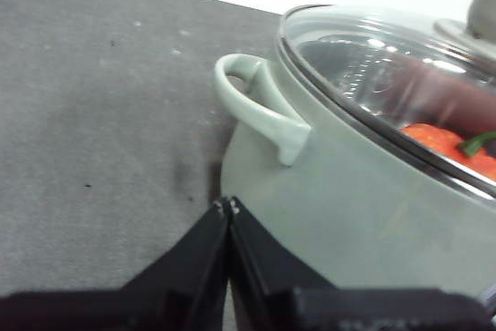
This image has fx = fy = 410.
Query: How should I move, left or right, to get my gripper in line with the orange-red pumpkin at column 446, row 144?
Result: To reach the orange-red pumpkin at column 446, row 144, the hand has to go right.
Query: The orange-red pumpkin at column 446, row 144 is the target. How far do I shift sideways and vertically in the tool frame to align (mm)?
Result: Aligning the claw with the orange-red pumpkin at column 446, row 144 in the gripper frame takes 139 millimeters right and 30 millimeters down.
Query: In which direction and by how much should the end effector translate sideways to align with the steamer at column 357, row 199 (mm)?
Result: Compared with the fingertips, the steamer at column 357, row 199 sits off to the side by 56 millimeters right.
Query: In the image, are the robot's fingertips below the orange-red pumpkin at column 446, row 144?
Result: Yes.
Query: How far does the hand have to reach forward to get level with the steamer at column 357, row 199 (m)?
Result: The remaining forward travel before the fingers are even with the steamer at column 357, row 199 is 0.042 meters.
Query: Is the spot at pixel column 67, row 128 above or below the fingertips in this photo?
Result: The spot at pixel column 67, row 128 appears above the fingertips in the photo.
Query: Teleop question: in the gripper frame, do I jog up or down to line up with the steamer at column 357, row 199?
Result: In the tool frame, pointing straight at the steamer at column 357, row 199 requires the gripper to move down.
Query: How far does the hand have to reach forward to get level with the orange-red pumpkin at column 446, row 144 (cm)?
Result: Along the tool axis, the orange-red pumpkin at column 446, row 144 sits beyond the tool tip by 12.6 centimeters.
